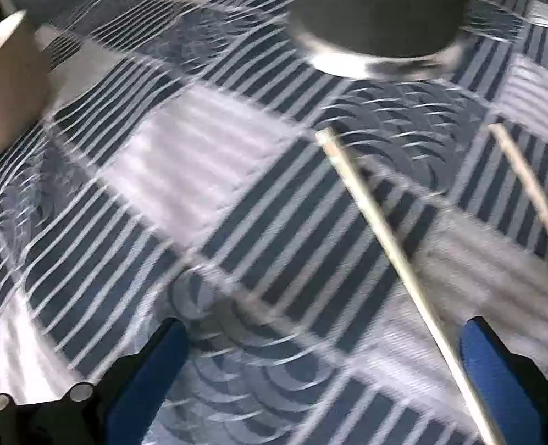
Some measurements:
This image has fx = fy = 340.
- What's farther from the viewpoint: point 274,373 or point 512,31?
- Point 512,31.
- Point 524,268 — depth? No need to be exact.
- Approximately 11 cm.
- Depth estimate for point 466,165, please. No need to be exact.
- Approximately 13 cm.
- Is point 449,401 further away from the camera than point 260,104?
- No.
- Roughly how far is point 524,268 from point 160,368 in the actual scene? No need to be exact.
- Approximately 14 cm.
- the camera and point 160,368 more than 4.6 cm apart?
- Yes.
